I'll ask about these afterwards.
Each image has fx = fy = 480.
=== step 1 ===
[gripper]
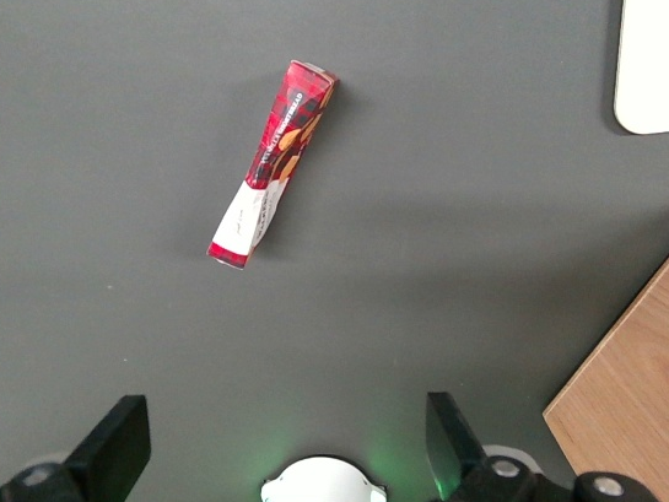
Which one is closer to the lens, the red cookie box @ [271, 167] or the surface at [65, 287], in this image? The red cookie box @ [271, 167].
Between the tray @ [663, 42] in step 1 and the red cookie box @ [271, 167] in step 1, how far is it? 41.8 cm.
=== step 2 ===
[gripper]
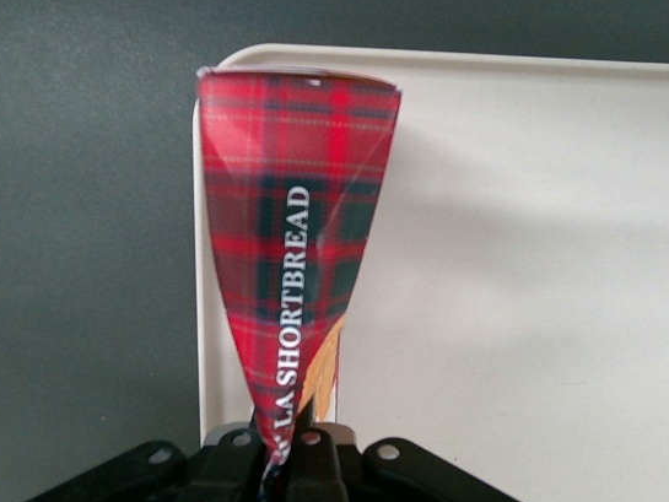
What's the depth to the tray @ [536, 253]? 22.9 cm.
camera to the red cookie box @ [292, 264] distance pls 9.6 cm.
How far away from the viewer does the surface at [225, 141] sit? 9.2 cm.
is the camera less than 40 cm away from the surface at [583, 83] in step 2 Yes.
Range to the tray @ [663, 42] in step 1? 49.1 cm.
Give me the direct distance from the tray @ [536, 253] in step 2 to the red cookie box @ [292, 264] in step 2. 16.9 cm.
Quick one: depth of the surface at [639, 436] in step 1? 49.6 cm.
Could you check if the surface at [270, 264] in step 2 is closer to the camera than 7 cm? No.
